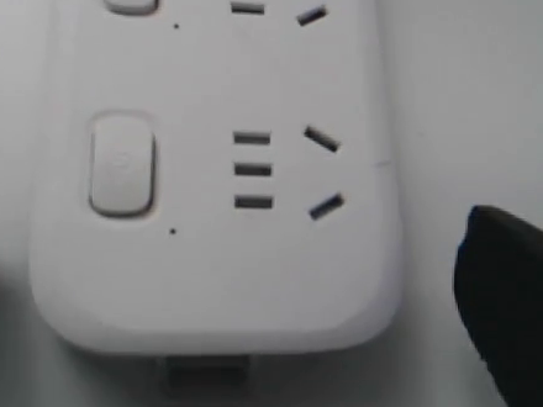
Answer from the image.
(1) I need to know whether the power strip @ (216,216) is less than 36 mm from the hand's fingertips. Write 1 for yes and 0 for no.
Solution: 1
